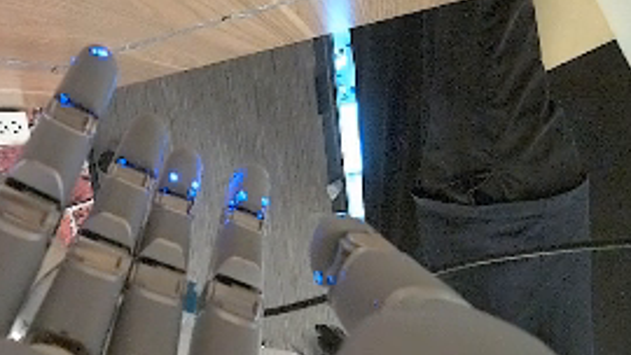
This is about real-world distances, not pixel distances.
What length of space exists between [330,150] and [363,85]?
0.241 metres

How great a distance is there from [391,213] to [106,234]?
1.687 metres

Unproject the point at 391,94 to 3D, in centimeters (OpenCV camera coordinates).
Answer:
(20.8, -22.3, 173.0)

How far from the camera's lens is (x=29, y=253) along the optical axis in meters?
0.093

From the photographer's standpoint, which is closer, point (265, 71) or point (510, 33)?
point (510, 33)

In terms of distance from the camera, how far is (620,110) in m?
1.833

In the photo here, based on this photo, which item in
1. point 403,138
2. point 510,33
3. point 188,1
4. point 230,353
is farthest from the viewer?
point 403,138

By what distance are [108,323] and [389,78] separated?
167.2cm

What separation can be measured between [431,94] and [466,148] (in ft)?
0.475

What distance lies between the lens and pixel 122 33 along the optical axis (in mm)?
446

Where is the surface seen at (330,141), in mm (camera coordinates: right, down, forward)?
(36, -111, 1928)

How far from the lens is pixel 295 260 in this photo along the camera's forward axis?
200.9 centimetres

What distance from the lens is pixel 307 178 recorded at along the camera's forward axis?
195.0 centimetres

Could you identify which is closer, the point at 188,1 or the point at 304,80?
the point at 188,1

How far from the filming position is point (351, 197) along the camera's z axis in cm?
196.5

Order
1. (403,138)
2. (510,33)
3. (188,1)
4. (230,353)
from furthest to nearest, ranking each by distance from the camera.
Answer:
(403,138) > (510,33) > (188,1) > (230,353)

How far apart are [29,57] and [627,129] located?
1.794 metres

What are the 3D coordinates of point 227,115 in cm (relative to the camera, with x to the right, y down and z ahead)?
(-30.8, -19.5, 180.1)

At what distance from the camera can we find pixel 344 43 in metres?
1.898

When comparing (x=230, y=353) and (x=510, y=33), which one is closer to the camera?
(x=230, y=353)

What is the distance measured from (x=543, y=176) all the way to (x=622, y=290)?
801 mm

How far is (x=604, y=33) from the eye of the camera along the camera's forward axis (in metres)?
1.794

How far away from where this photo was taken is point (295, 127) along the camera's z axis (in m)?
1.894
